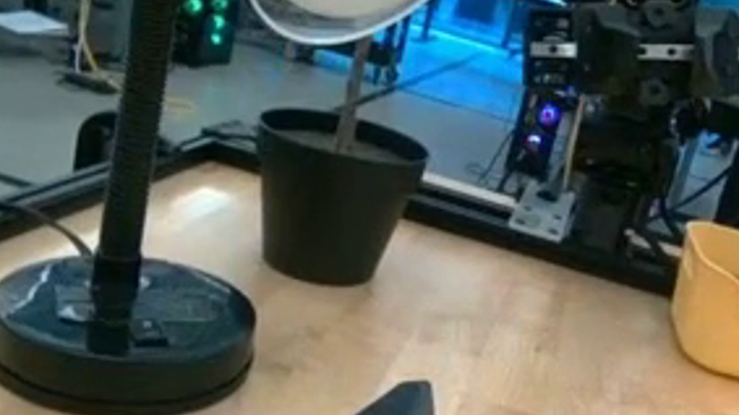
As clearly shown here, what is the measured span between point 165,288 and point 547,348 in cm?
25.3

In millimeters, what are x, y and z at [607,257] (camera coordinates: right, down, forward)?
(214, 45, 741)

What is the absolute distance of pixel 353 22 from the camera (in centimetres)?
35.3

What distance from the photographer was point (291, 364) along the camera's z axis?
1.604 ft

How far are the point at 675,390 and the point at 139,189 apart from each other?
1.183 ft

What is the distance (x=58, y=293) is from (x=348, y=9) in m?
0.217

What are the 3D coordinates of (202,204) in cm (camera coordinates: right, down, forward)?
(-12.8, -0.1, 70.5)

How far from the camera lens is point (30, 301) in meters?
0.440

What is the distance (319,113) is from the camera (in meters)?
0.656

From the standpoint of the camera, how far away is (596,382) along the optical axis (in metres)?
0.538

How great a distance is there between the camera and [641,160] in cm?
70.6

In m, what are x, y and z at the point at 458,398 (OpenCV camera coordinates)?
(0.052, 0.111, 0.486)

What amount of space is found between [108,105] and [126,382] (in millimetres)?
3886

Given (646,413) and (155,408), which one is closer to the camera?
(155,408)

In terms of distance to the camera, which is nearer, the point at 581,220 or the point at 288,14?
the point at 288,14

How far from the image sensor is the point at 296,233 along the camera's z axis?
58.8 cm

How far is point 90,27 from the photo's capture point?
479.1 cm

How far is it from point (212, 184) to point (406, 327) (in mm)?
262

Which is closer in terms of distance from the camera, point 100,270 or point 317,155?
point 100,270

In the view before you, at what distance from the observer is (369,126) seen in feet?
2.197

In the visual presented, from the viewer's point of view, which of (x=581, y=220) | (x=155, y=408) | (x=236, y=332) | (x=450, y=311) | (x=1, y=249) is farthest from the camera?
(x=581, y=220)

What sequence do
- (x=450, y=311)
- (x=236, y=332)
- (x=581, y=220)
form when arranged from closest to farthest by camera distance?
(x=236, y=332)
(x=450, y=311)
(x=581, y=220)

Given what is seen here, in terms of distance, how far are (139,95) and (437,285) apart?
0.938 feet
